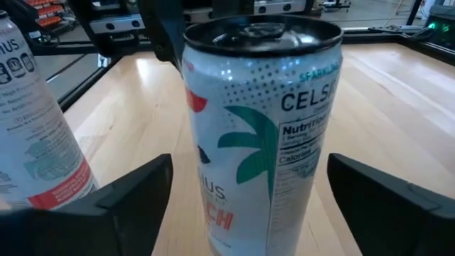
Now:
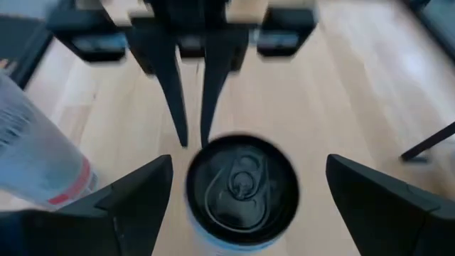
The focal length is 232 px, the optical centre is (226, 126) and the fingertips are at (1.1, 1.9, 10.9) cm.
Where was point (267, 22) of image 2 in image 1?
out of view
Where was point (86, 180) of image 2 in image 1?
[85, 184]
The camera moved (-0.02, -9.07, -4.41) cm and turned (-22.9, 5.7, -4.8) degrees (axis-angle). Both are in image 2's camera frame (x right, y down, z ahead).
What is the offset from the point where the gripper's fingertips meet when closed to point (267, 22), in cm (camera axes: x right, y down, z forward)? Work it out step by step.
In image 1: out of view, so can't triangulate
Estimated depth ≈ 16.6 cm
Right of the camera = (x − centre x) × depth ÷ focal length = (267 − 226) × 16.6 ÷ 232 = 2.9 cm
Down from the camera = (y − centre y) × depth ÷ focal length = (22 − 126) × 16.6 ÷ 232 = -7.4 cm
From the fingertips = (right, down, depth) − fingertips = (2.9, -7.4, 16.6) − (1.1, 1.9, 10.9) = (1.8, -9.3, 5.7) cm
Between the fingers? no
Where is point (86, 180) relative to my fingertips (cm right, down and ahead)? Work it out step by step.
In image 1: (85, 184)
Lens distortion: small
With the camera's turn undone = (85, 184) rotated by (22.9, -5.7, 4.8) degrees = (52, 77)
Disparity in y = 77 − 180 = -103 px
Pixels from centre = 77 − 126 = -49 px
Depth = (focal length × move down − pixels from centre × move ahead) ÷ disparity = (232 × (-9.07) − (-49) × (-4.41)) ÷ (-103) = (-2104.24 − 216.09) ÷ (-103) = -2320.33 ÷ (-103) = 22.5 cm
Right of the camera = (x − centre x) × depth ÷ focal length = (86 − 226) × 22.5 ÷ 232 = -13.6 cm
Down from the camera = (y − centre y) × depth ÷ focal length = (180 − 126) × 22.5 ÷ 232 = 5.2 cm
From the fingertips = (right, down, depth) − fingertips = (-13.6, 5.2, 22.5) − (1.1, 1.9, 10.9) = (-14.7, 3.3, 11.6) cm
Between the fingers? no
